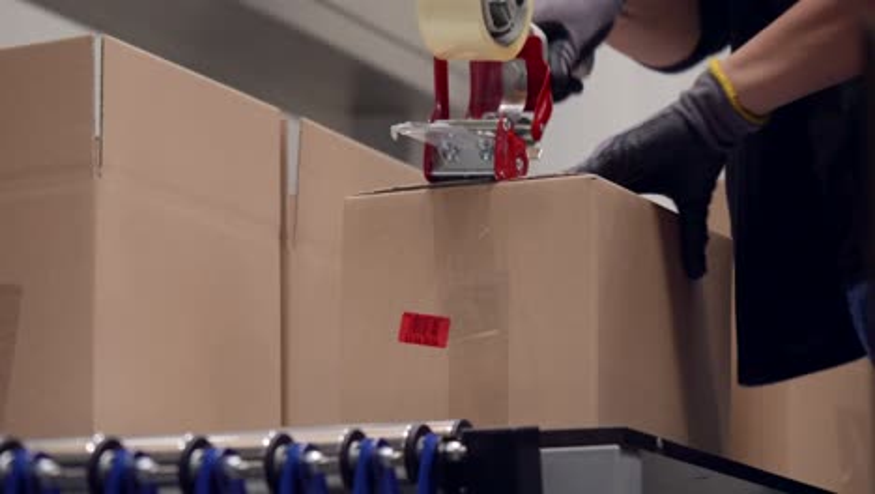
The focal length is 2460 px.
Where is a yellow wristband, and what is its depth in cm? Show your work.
Position in the image: (733, 94)
Endpoints: (709, 62), (758, 124)
Apparent size = √((758 - 709)² + (124 - 62)²) = 79 px
Physical size ≈ 8.7 cm
Distance = focal length × physical size / apparent size = 2460 × 8.7 / 79 = 270.9 cm
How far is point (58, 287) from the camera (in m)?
2.612
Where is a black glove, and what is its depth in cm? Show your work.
Position in the image: (681, 156)
Endpoints: (685, 268), (720, 70)
Apparent size = √((720 - 685)² + (268 - 70)²) = 201 px
Physical size ≈ 22.3 cm
Distance = focal length × physical size / apparent size = 2460 × 22.3 / 201 = 272.9 cm
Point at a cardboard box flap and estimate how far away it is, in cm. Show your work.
Position in the image: (464, 184)
Endpoints: (359, 193), (601, 178)
Apparent size = √((601 - 359)² + (193 - 178)²) = 242 px
Physical size ≈ 25.3 cm
Distance = focal length × physical size / apparent size = 2460 × 25.3 / 242 = 257.2 cm
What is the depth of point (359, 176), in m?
3.004
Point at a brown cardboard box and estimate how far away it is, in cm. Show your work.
Position in the image: (533, 311)
Endpoints: (346, 281), (728, 341)
Apparent size = √((728 - 346)² + (341 - 281)²) = 387 px
Physical size ≈ 40.1 cm
Distance = focal length × physical size / apparent size = 2460 × 40.1 / 387 = 254.9 cm
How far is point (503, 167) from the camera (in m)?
2.569
